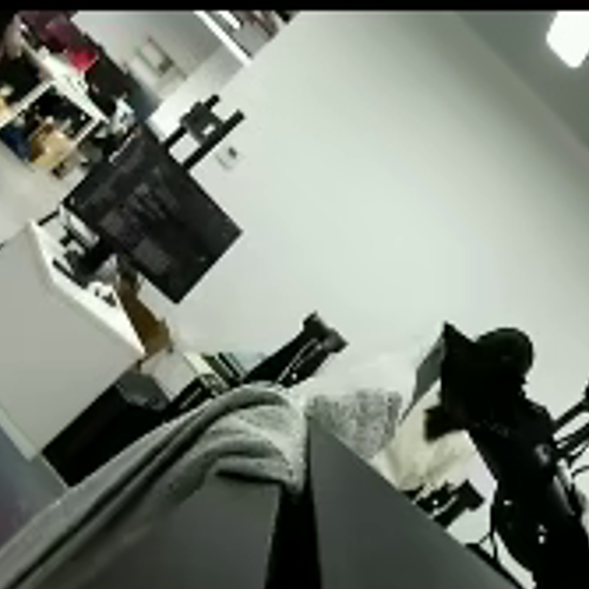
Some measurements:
Q: Depth of the spot at pixel (93,361) from the viewer (feet)?
A: 8.8 feet
Q: Would you say the spot at pixel (273,372) lies more than 17 feet from where the camera is? Answer yes or no.
A: No
Q: From where this photo was taken, how far away is the spot at pixel (54,322) (feet)?
A: 8.8 feet
Q: need distance the spot at pixel (54,322) to the spot at pixel (273,372)
Report lengths in feet.
A: 2.4 feet
Q: The spot at pixel (156,276) is how far from the camera (feet)?
A: 9.6 feet
